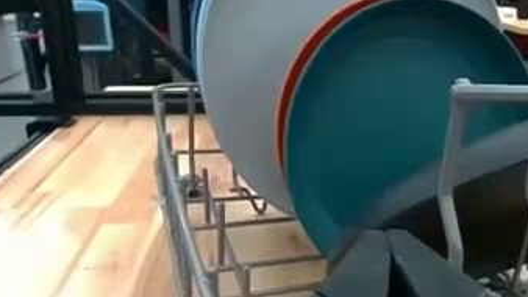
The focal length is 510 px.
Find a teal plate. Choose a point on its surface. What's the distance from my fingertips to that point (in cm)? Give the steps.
Where the fingertips would meet: pixel (384, 242), depth ≈ 10.9 cm
Teal plate: pixel (414, 44), depth ≈ 31.4 cm
Ahead = object depth − fingertip depth = 31.4 − 10.9 = 20.5 cm
Right of the fingertips ≈ 3.9 cm
Down from the fingertips ≈ -8.8 cm
Distance = √(ahead² + right² + down²) = √(20.5² + 3.9² + (-8.8)²) = 22.6 cm
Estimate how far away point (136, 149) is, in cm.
63.5
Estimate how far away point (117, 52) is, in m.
2.467
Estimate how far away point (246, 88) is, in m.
0.350
